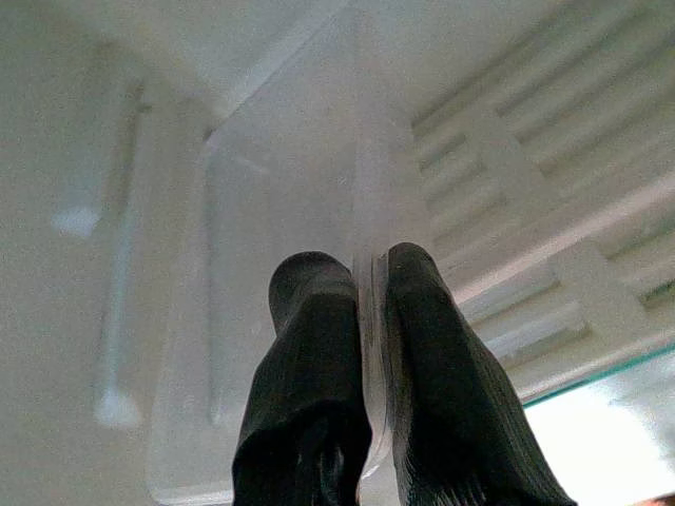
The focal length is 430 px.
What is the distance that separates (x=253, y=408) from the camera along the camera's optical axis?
62mm

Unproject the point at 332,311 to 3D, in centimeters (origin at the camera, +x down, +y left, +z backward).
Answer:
(1.0, 0.1, -7.0)

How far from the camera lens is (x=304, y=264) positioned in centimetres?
9.8

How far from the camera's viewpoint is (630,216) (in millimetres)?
247

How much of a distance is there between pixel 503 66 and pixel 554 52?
0.113 ft

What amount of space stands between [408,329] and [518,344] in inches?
8.77

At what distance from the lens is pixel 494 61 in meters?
0.320

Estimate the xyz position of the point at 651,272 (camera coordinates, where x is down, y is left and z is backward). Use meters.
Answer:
(0.013, -0.171, -0.233)

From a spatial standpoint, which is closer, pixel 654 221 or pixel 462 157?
pixel 654 221

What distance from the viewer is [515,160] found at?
29.9cm

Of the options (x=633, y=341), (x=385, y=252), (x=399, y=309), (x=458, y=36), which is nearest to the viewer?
(x=399, y=309)

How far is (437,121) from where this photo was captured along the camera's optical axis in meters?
0.346

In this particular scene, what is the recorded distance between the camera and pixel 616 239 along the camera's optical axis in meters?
0.247

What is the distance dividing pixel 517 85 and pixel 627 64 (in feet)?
0.219

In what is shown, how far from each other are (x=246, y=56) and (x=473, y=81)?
174mm

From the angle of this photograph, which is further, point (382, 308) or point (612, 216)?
point (612, 216)

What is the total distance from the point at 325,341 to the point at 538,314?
233 mm

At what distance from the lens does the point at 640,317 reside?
9.04 inches

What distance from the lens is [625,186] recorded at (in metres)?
0.253

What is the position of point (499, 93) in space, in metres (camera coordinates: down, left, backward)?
(-0.117, -0.122, -0.321)

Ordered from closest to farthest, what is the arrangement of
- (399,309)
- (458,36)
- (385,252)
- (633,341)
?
(399,309)
(385,252)
(633,341)
(458,36)

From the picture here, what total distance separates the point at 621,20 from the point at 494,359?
0.320 meters

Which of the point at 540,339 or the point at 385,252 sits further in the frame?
the point at 540,339
